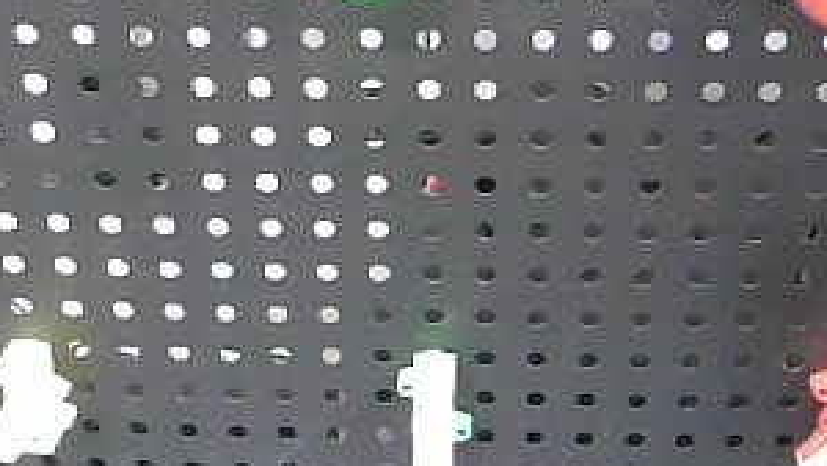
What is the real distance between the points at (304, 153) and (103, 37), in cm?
6.5
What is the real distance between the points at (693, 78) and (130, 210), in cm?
16.8
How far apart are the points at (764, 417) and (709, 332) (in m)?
0.04
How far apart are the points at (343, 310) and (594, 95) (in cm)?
10.5
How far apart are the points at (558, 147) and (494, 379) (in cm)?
8.6
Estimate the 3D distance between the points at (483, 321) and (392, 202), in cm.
5.0
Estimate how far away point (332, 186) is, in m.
0.39
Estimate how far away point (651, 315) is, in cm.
41.0
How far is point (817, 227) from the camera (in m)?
0.39
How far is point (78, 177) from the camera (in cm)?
39.4
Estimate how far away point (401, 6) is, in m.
0.37
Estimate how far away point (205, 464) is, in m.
0.44
